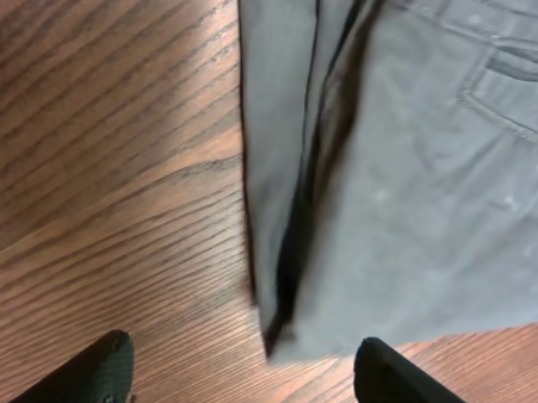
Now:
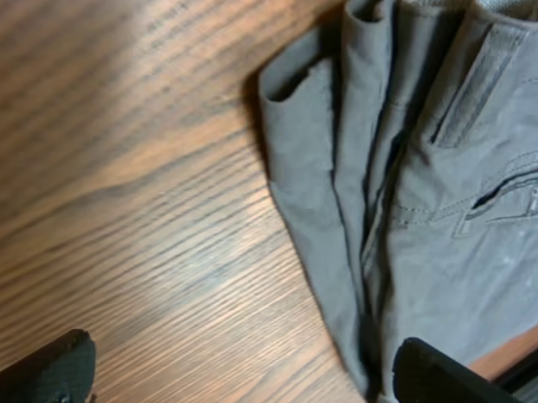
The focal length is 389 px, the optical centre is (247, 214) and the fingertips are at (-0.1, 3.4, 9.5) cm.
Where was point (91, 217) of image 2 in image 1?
[190, 189]
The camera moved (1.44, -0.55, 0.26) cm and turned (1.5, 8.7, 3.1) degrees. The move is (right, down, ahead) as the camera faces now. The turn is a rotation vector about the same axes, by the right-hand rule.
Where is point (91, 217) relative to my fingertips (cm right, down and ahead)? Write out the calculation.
Match in image 1: (190, 189)
Lens distortion: small
Corrected for the turn = (190, 189) rotated by (-1.5, -8.7, -3.1) degrees = (127, 203)
Shift in x = 127 - 91 = 36 px
Pixels from centre = 127 - 247 = -120 px
Depth = (focal length * move right - pixels from centre * move ahead) / shift = (389 * 1.44 - (-120) * 0.26) / 36 = (560.16 - (-31.2)) / 36 = 591.36 / 36 = 16.4 cm
Right of the camera = (x - centre x) * depth / focal length = (91 - 247) * 16.4 / 389 = -6.6 cm
Down from the camera = (y - centre y) * depth / focal length = (217 - 214) * 16.4 / 389 = 0.1 cm
Offset = (right, down, depth) - fingertips = (-6.6, 0.1, 16.4) - (-0.1, 3.4, 9.5) = (-6.5, -3.3, 6.9) cm
Would the fingertips close on that exact spot? no
